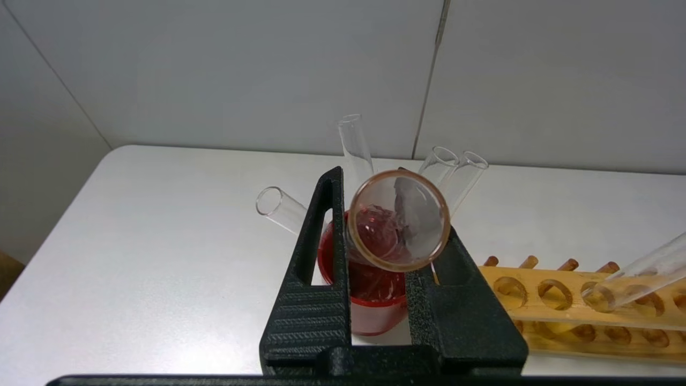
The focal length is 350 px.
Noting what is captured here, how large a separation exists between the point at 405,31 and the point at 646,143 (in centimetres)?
31.0

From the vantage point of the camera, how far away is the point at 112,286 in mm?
335

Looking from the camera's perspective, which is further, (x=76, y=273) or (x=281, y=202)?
(x=76, y=273)

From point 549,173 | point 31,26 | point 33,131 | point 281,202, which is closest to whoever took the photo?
point 281,202

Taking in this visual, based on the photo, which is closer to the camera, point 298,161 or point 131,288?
point 131,288

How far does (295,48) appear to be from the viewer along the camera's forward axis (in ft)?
1.101

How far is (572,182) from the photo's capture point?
41.0cm

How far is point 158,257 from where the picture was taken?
1.165ft

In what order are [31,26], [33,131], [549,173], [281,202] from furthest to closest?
[33,131]
[549,173]
[31,26]
[281,202]

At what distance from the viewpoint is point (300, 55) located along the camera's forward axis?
341mm

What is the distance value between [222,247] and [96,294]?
0.401 ft

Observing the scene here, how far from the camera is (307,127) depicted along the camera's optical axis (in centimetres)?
41.0

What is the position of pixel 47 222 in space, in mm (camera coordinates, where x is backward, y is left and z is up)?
(-641, 546, -61)

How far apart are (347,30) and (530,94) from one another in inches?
7.73

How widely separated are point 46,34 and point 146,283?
0.272m

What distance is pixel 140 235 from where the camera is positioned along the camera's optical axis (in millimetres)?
371

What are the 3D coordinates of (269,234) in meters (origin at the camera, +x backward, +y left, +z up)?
(-0.371, 0.075, -0.047)

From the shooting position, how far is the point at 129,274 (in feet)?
1.126

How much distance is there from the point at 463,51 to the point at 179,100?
311 millimetres

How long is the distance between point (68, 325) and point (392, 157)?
0.376 m

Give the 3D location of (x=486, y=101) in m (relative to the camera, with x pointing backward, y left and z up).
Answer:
(-0.361, -0.154, 0.094)

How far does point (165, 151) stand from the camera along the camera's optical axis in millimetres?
452

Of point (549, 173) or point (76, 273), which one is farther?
point (549, 173)
